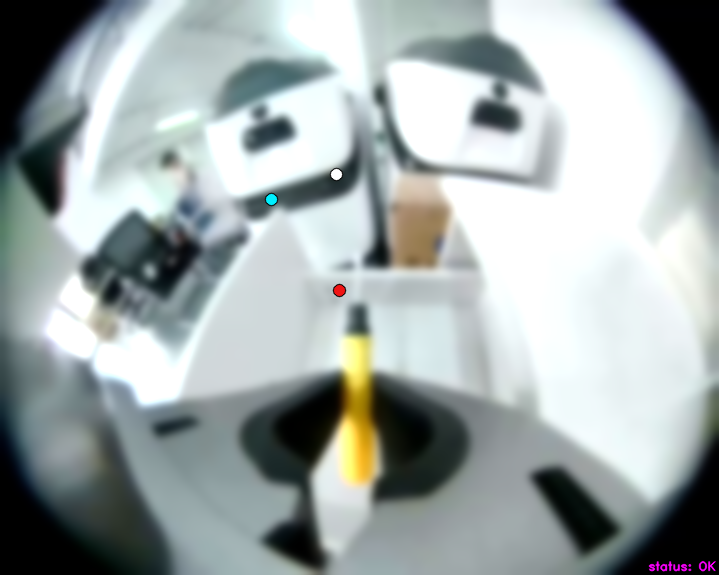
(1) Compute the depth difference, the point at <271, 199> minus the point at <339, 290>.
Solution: 241 mm.
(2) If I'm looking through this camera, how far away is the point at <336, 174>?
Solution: 499 mm.
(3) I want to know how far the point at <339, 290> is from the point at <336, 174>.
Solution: 448 mm.
